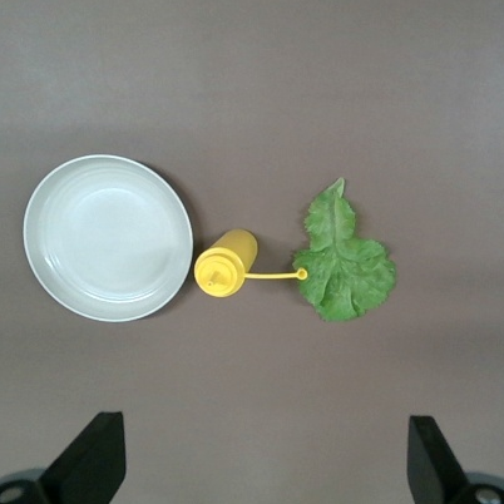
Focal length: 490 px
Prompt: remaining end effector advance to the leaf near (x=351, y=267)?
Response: 420 mm.

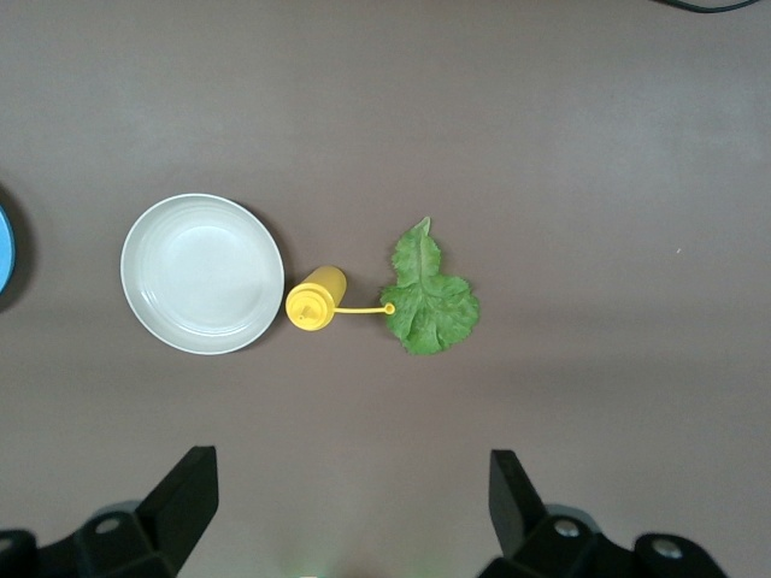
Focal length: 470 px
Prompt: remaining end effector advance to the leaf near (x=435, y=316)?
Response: 423 mm.

